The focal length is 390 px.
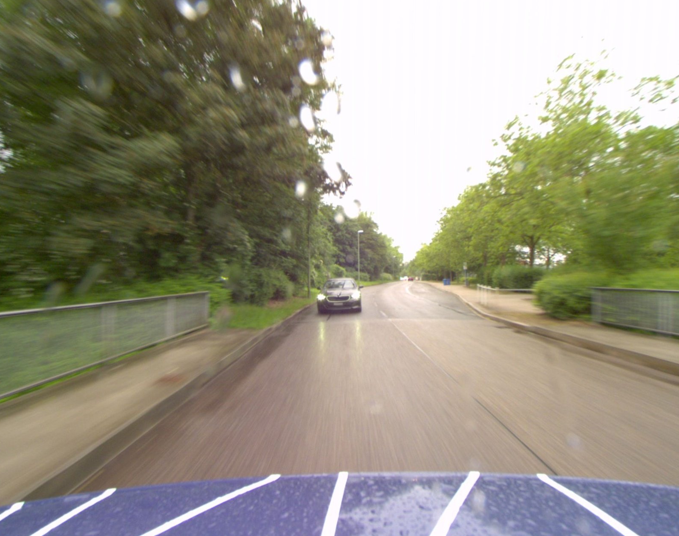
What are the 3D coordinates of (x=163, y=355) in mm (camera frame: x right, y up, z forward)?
(-3418, -1688, 7491)

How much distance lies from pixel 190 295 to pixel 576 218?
33.8 ft

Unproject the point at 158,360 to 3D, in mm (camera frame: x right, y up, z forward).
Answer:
(-3317, -1687, 7078)

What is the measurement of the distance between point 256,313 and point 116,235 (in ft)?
21.2

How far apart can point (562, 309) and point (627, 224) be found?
117 inches

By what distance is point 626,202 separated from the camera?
31.4 ft

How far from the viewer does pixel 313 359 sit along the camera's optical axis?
307 inches

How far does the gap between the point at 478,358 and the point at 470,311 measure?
12.3 meters

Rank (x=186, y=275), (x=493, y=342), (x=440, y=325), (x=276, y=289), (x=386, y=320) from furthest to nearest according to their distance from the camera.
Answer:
1. (x=276, y=289)
2. (x=386, y=320)
3. (x=440, y=325)
4. (x=186, y=275)
5. (x=493, y=342)

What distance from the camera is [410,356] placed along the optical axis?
8560 millimetres

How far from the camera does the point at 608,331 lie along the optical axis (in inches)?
384

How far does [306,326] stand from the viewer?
13.0m

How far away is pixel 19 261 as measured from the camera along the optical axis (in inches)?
390

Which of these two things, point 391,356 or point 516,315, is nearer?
point 391,356

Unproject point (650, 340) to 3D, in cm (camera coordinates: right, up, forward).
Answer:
(677, -159, 833)

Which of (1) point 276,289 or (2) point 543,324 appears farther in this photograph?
(1) point 276,289

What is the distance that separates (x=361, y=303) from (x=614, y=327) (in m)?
9.93

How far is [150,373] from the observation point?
20.4 feet

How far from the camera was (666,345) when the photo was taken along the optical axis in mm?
7726

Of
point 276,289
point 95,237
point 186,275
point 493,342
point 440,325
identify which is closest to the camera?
point 95,237

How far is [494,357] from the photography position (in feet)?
27.9

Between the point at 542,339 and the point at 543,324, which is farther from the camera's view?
the point at 543,324

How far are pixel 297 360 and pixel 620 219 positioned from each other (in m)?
7.86
